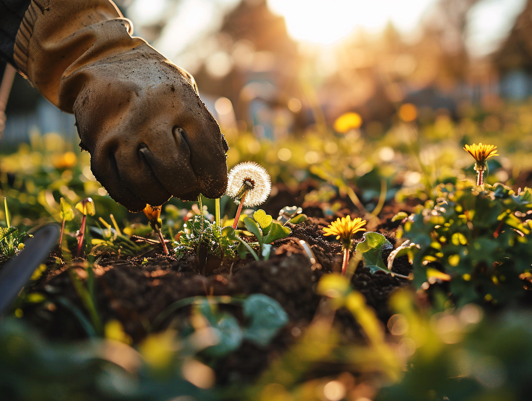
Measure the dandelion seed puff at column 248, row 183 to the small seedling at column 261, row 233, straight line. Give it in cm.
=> The dandelion seed puff at column 248, row 183 and the small seedling at column 261, row 233 sit about 4.9 cm from each other.
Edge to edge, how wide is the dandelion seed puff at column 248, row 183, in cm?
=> Side to side, the width of the dandelion seed puff at column 248, row 183 is about 3.8 cm.
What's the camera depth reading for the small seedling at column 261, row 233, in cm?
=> The range from the camera to the small seedling at column 261, row 233 is 33.9 cm.
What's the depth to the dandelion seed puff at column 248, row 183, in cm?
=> In camera coordinates, the dandelion seed puff at column 248, row 183 has a depth of 36.7 cm.
